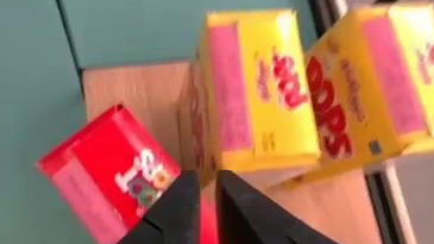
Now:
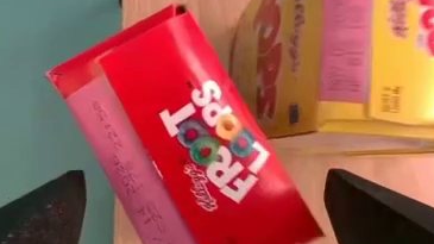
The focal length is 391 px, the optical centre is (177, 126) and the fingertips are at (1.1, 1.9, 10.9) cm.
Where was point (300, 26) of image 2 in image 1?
[207, 102]
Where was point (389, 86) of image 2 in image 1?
[265, 134]
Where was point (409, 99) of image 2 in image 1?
[280, 140]
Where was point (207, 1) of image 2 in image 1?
[153, 86]
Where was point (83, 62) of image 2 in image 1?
[60, 151]
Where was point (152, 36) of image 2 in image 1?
[104, 127]
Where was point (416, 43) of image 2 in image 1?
[278, 103]
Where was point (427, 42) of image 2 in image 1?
[285, 101]
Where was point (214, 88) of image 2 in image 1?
[148, 154]
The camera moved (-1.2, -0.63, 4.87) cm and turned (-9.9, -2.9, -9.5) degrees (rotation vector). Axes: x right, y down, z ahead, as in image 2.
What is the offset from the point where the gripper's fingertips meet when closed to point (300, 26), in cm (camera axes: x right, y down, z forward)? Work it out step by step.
In image 1: (207, 102)
Lens distortion: small
Without the rotation = (207, 102) rotated by (9.9, 2.9, 9.5) degrees = (237, 40)
Disparity in x = 237 - 300 = -63 px
Pixels from centre = 237 - 177 = 60 px
Depth = (focal length × move right - pixels from centre × move ahead) / disparity = (391 × (-1.2) - 60 × 4.87) / (-63) = (-469.2 - 292.2) / (-63) = -761.4 / (-63) = 12.1 cm
Right of the camera = (x - centre x) × depth / focal length = (300 - 177) × 12.1 / 391 = 3.8 cm
Down from the camera = (y - centre y) × depth / focal length = (26 - 126) × 12.1 / 391 = -3.1 cm
Offset = (right, down, depth) - fingertips = (3.8, -3.1, 12.1) - (1.1, 1.9, 10.9) = (2.7, -5.0, 1.2) cm
Between the fingers? no
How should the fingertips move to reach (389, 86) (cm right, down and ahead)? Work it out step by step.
In image 1: (265, 134)
Lens distortion: small
Without the rotation = (265, 134) rotated by (9.9, 2.9, 9.5) degrees = (290, 82)
Disparity in x = 290 - 389 = -99 px
Pixels from centre = 290 - 177 = 113 px
Depth = (focal length × move right - pixels from centre × move ahead) / disparity = (391 × (-1.2) - 113 × 4.87) / (-99) = (-469.2 - 550.31) / (-99) = -1019.51 / (-99) = 10.3 cm
Right of the camera = (x - centre x) × depth / focal length = (389 - 177) × 10.3 / 391 = 5.6 cm
Down from the camera = (y - centre y) × depth / focal length = (86 - 126) × 10.3 / 391 = -1.1 cm
Offset = (right, down, depth) - fingertips = (5.6, -1.1, 10.3) - (1.1, 1.9, 10.9) = (4.5, -3.0, -0.6) cm
Between the fingers? no
